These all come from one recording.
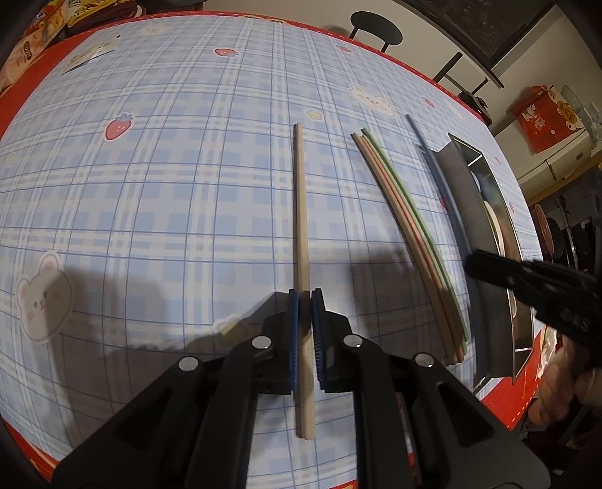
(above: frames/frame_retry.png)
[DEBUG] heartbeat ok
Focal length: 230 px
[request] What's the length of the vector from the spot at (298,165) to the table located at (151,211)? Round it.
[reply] Measured in 3D, the distance from the spot at (298,165) to the table located at (151,211) is 4 in.
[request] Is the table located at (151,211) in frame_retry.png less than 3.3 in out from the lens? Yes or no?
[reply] No
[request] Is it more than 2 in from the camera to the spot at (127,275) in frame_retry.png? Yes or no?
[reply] Yes
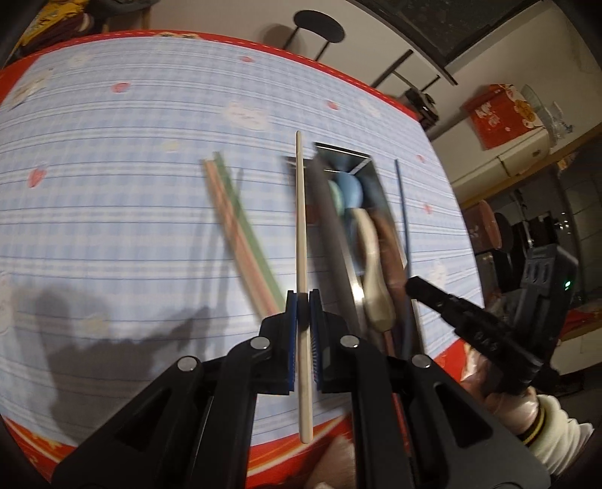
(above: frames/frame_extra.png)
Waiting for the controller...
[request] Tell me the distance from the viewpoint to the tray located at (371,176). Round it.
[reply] The tray located at (371,176) lies at roughly 12 in from the camera.
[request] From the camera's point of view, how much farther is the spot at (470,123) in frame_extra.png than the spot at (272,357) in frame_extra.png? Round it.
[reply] The range offset of the spot at (470,123) in frame_extra.png beyond the spot at (272,357) in frame_extra.png is 48 in.
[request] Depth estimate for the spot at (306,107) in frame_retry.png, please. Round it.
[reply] Seen from the camera, the spot at (306,107) in frame_retry.png lies at a depth of 8 in.
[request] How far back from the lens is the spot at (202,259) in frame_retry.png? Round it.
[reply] The spot at (202,259) in frame_retry.png is at a depth of 5 in.
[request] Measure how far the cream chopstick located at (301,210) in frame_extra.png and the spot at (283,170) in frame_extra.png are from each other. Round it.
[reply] Measured in 3D, the distance from the cream chopstick located at (301,210) in frame_extra.png to the spot at (283,170) in frame_extra.png is 5 in.
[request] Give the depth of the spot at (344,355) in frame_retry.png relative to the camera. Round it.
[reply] The image puts the spot at (344,355) in frame_retry.png at a depth of 3 in.
